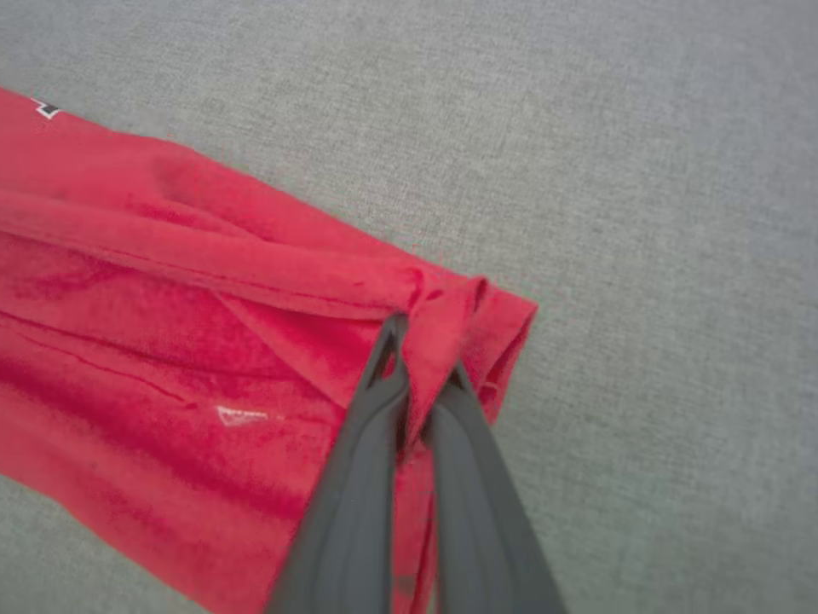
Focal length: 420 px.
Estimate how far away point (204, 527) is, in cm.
13.9
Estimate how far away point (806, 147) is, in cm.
16.8
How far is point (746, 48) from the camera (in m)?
0.19
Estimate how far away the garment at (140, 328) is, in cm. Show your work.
Physical span ≈ 14.2 cm
Edges: (63, 504), (213, 162)
Span in the image = √((213 - 63)² + (504 - 162)²) = 373 px
Depth = focal length · physical span / span in the image = 420 · 14.2 / 373 = 16.0 cm
